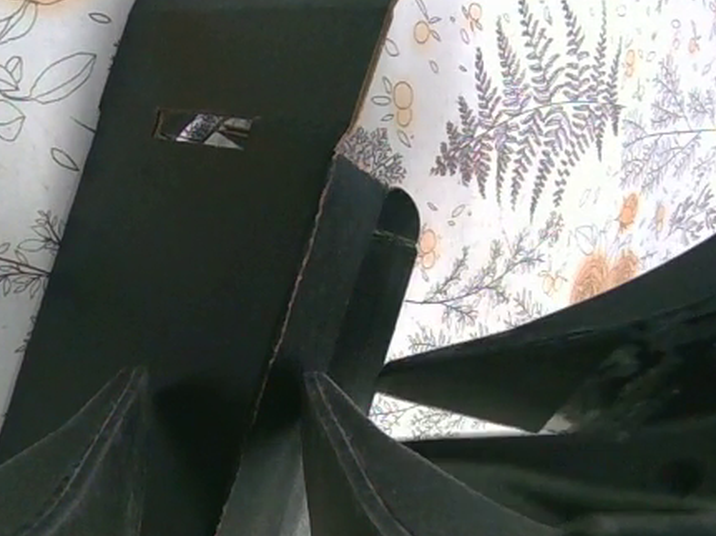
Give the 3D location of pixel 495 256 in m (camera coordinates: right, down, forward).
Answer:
(0.060, -0.005, 0.334)

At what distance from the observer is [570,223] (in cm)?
37.9

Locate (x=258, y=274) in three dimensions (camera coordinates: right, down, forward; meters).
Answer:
(-0.020, 0.001, 0.141)

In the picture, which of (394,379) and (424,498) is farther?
(394,379)

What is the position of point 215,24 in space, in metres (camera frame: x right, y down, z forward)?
(-0.033, -0.056, 0.161)

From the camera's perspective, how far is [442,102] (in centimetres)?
28.5

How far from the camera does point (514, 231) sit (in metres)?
0.341

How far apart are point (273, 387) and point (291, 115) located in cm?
5.5

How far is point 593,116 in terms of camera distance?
378 mm

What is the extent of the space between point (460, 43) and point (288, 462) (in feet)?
0.640

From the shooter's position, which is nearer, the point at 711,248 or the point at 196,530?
the point at 196,530

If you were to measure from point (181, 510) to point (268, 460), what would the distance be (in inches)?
0.78

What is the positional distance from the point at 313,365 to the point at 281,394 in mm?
11

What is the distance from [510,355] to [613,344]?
0.026 metres

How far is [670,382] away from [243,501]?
0.412 ft

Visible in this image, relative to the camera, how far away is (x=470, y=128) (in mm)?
302

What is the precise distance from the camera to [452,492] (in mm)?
87

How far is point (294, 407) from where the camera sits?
14.7cm

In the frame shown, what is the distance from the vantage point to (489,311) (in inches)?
13.30

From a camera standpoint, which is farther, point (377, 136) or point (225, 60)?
point (377, 136)

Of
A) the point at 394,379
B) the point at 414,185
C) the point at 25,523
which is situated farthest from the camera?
the point at 414,185

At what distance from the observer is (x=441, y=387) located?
0.736 ft

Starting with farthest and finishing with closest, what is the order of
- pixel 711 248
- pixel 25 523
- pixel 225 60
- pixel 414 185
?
pixel 414 185 > pixel 711 248 > pixel 225 60 > pixel 25 523
